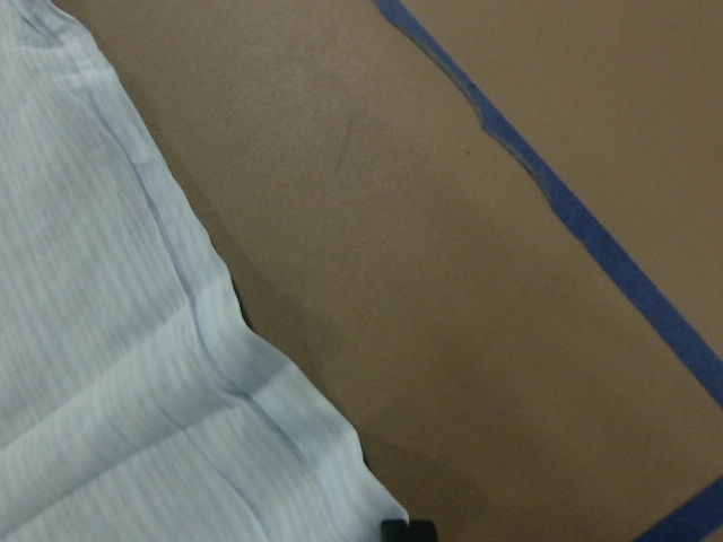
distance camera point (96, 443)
0.182 m
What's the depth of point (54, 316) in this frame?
0.199 m
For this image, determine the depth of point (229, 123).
0.215 m
